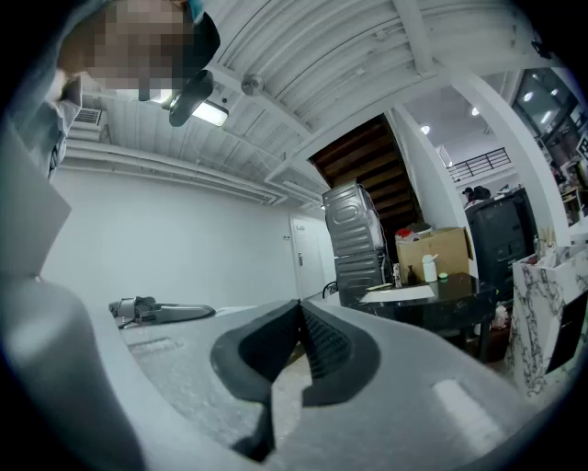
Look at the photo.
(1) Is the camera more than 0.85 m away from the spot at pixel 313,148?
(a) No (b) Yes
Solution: (b) Yes
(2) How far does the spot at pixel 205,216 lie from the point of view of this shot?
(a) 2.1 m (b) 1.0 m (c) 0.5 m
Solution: (a) 2.1 m
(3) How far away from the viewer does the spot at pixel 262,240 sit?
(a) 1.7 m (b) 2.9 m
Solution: (b) 2.9 m
